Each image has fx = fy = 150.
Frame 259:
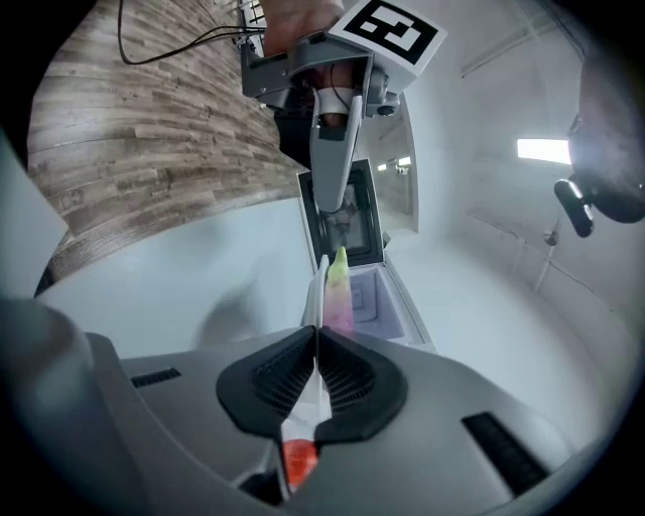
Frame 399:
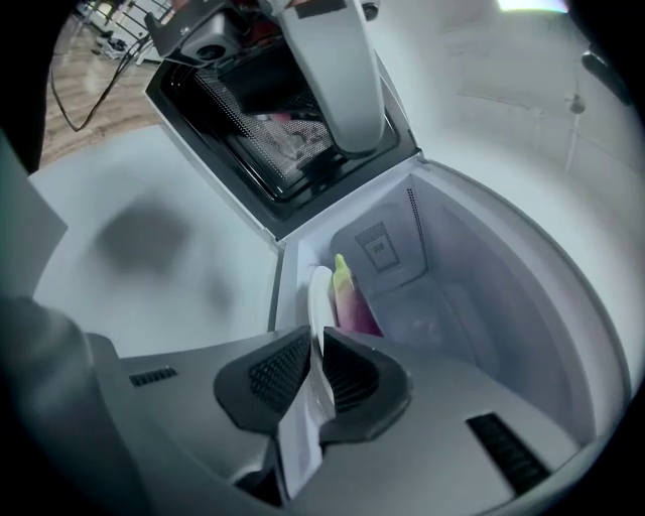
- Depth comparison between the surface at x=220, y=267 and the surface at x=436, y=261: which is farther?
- The surface at x=436, y=261, by depth.
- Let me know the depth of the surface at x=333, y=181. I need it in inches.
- 7.4 inches.
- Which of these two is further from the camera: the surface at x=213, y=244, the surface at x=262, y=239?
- The surface at x=262, y=239 is farther.
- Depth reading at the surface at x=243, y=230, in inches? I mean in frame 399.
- 8.3 inches or so.
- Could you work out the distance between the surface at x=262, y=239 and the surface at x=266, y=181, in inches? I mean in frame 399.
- The distance is about 3.5 inches.
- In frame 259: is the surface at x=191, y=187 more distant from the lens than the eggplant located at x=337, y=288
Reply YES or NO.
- YES.
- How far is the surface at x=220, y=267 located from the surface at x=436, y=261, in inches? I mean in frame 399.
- Straight line: 13.1 inches.
